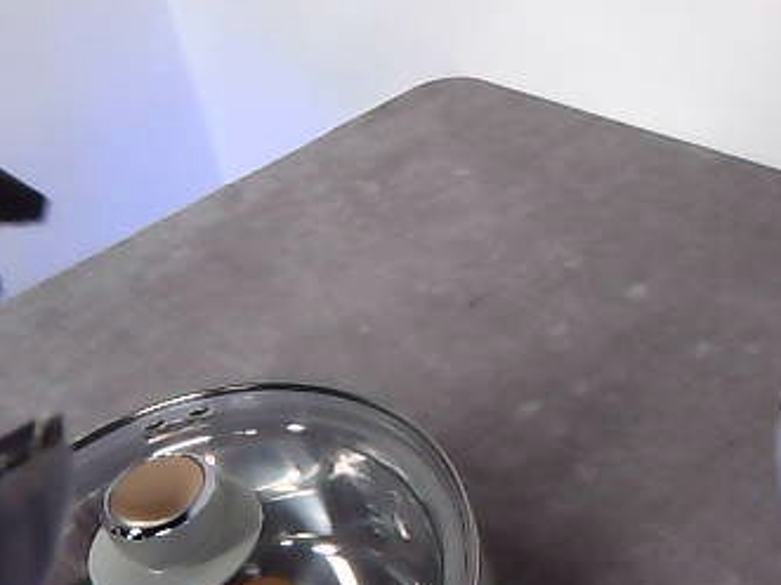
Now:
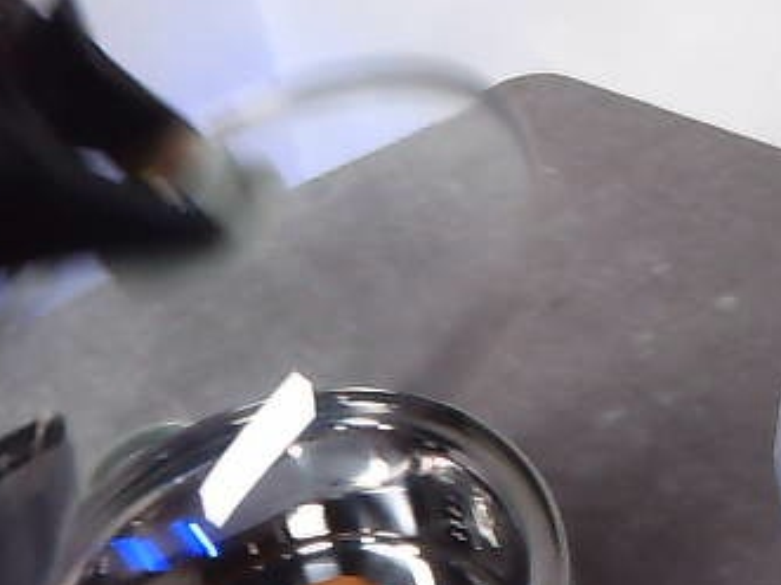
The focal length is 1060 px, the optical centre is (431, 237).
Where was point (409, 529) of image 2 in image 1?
[325, 529]
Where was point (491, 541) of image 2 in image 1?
[405, 531]
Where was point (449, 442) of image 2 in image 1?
[364, 439]
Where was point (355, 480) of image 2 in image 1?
[270, 485]
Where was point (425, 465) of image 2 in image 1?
[341, 464]
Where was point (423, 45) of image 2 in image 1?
[337, 53]
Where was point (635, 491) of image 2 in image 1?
[554, 480]
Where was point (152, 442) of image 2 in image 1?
hidden
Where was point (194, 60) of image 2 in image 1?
[107, 74]
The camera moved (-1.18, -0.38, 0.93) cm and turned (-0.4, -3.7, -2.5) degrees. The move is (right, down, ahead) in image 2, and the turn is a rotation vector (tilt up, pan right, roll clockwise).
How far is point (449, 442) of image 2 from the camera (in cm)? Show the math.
Match in image 1: (364, 439)
Lens distortion: small
With the camera's turn undone = (364, 439) rotated by (0.4, 3.7, 2.5) degrees = (424, 429)
Parallax in x = 424 − 449 = -25 px
Pixels from centre = 424 − 431 = -7 px
Depth = (focal length × move right − pixels from centre × move ahead) / parallax = (1060 × (-1.18) − (-7) × 0.93) / (-25) = (-1250.8 − (-6.51)) / (-25) = -1244.29 / (-25) = 49.8 cm
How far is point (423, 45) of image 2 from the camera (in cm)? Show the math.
Match in image 1: (337, 53)
Lens distortion: small
With the camera's turn undone = (337, 53) rotated by (0.4, 3.7, 2.5) degrees = (414, 44)
Parallax in x = 414 − 423 = -9 px, too small to triangulate
Depth by eye ≈ 130.9 cm
